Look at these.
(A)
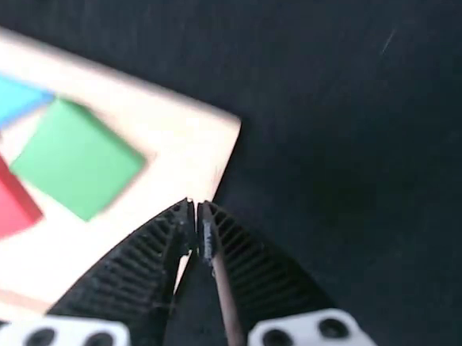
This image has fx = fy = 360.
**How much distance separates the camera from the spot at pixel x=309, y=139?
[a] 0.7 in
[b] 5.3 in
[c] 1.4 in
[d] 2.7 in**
b

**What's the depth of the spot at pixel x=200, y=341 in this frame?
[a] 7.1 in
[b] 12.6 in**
a

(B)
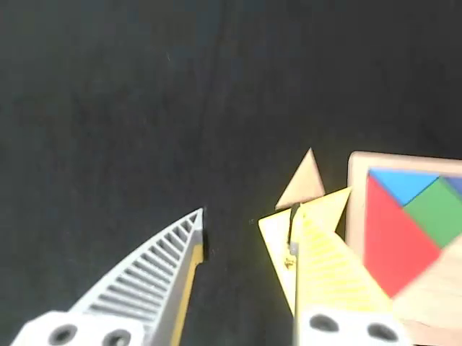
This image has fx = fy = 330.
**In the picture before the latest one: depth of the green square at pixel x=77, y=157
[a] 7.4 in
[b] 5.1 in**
b

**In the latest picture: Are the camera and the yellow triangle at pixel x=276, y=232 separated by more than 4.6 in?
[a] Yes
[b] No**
a

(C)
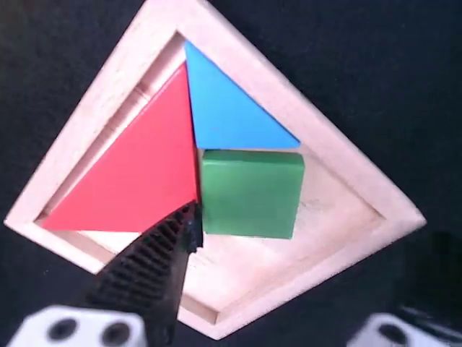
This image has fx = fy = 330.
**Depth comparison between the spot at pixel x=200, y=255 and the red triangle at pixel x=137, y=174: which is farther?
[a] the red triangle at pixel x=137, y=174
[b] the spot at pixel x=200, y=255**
b

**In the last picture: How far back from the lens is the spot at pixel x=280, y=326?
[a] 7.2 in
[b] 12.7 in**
a

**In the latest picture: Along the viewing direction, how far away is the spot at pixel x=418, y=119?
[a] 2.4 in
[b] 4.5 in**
b

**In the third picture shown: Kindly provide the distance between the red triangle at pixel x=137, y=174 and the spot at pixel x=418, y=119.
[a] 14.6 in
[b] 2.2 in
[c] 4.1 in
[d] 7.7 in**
c

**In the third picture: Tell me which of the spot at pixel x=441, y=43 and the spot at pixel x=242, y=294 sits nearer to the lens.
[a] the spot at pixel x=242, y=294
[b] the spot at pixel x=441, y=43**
b

